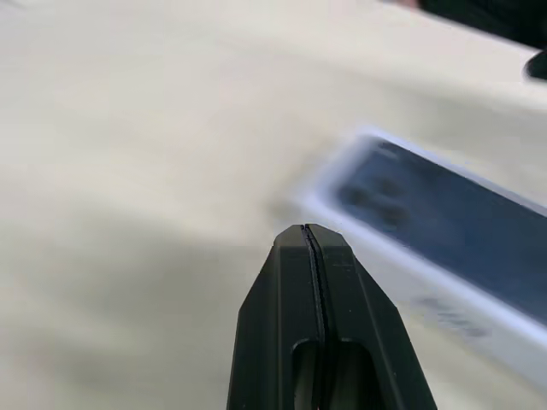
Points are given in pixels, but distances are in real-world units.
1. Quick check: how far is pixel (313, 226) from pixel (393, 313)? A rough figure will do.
32 mm
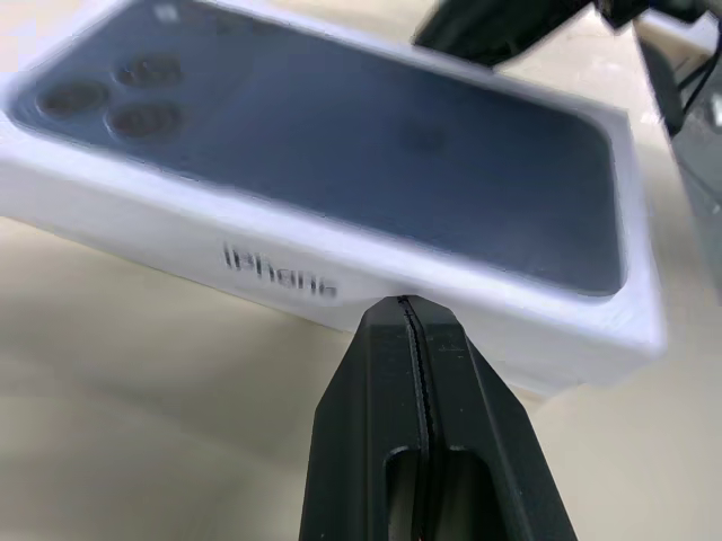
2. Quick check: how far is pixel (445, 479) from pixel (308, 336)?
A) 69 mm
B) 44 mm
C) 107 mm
A) 69 mm
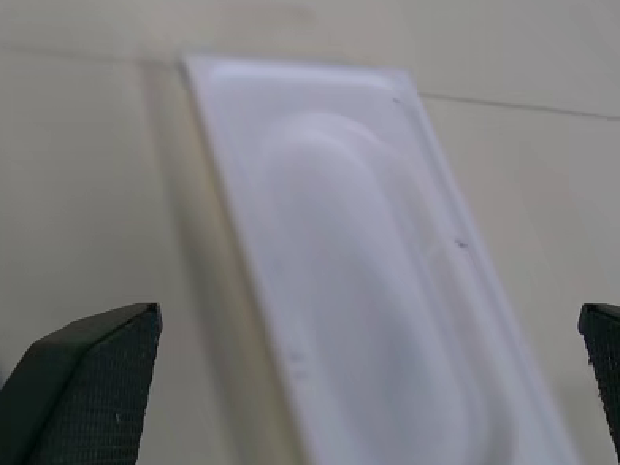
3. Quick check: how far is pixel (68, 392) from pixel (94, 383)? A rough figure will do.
7 mm
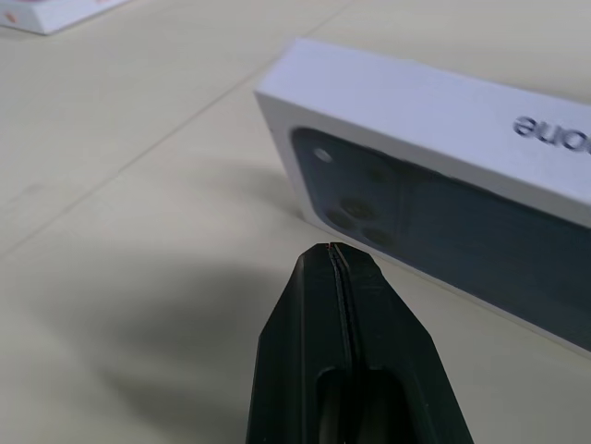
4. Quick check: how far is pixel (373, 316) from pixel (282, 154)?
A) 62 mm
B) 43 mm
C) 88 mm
C) 88 mm
